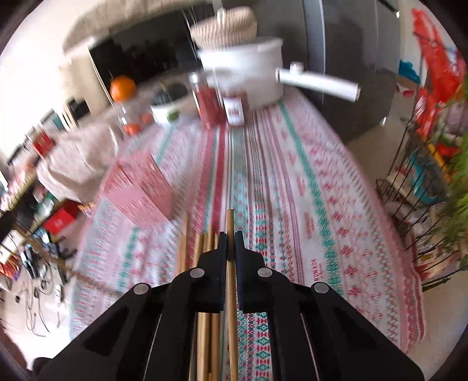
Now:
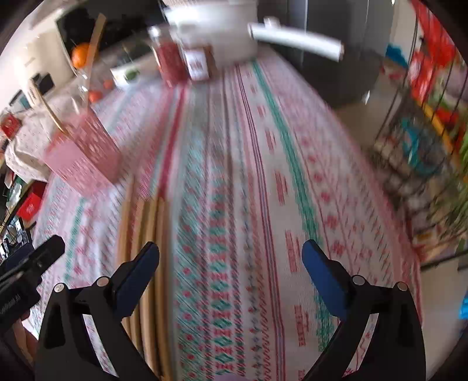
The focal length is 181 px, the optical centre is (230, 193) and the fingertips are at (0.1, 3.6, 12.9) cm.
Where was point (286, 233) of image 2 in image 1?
[312, 260]
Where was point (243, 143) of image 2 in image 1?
[279, 188]
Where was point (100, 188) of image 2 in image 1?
[156, 222]
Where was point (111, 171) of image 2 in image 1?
[167, 208]
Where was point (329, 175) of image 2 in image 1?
[346, 213]
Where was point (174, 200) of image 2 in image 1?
[226, 235]
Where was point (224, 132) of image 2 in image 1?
[263, 178]
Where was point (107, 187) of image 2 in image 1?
[163, 221]
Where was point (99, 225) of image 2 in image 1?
[156, 252]
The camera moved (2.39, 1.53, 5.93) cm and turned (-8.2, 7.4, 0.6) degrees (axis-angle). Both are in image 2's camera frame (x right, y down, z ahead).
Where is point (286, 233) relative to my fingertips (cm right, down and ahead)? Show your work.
In image 1: (312, 260)
Lens distortion: too large to triangulate
Depth ≈ 16.3 cm
Right of the camera ≈ 5.3 cm
Down from the camera ≈ 3.7 cm
Offset = (right, down, depth) - fingertips = (5.3, 3.7, 16.3) - (0.1, 3.6, 12.9) = (5.2, 0.1, 3.4) cm
Between the fingers? no
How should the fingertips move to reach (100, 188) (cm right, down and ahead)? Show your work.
In image 1: (156, 222)
Lens distortion: too large to triangulate
Depth ≈ 20.4 cm
Right of the camera ≈ -18.2 cm
Down from the camera ≈ -0.7 cm
Offset = (right, down, depth) - fingertips = (-18.2, -0.7, 20.4) - (0.1, 3.6, 12.9) = (-18.3, -4.3, 7.5) cm
Between the fingers? no
